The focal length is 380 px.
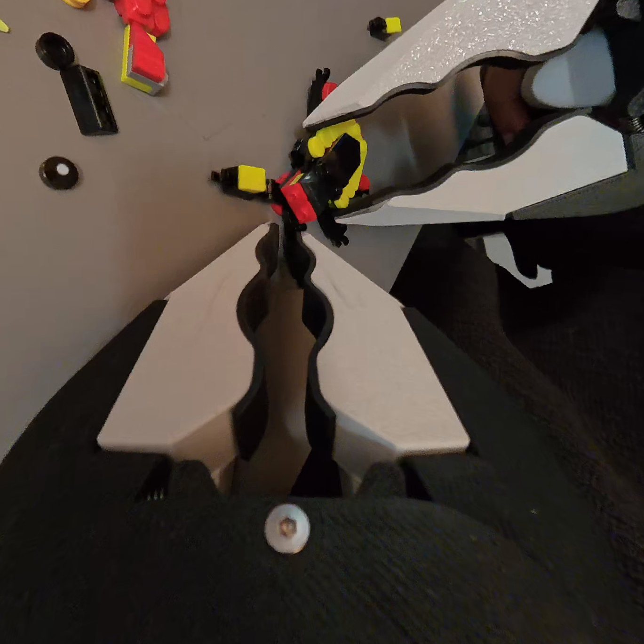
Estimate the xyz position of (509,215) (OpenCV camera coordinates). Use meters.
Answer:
(0.069, -0.041, 0.142)

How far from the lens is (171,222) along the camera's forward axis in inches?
4.41

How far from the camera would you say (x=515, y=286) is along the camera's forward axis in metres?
0.271

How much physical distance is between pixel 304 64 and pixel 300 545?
7.11 inches

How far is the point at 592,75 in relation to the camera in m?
0.136

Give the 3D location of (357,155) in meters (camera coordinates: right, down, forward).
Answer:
(0.015, -0.073, 0.156)

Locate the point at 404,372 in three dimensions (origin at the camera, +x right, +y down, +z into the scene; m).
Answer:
(0.016, 0.009, 0.081)

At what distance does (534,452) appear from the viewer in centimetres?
7.0

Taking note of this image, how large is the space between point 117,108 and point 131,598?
0.109 meters

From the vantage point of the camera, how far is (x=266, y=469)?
0.157 metres

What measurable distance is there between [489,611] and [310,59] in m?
0.194

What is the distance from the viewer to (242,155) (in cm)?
13.3

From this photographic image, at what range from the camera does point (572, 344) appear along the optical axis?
0.217m

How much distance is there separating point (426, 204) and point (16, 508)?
0.140 meters

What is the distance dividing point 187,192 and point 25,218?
47mm

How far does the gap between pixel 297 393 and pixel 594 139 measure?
145 mm

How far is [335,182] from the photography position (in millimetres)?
145

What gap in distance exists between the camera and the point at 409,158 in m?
0.260
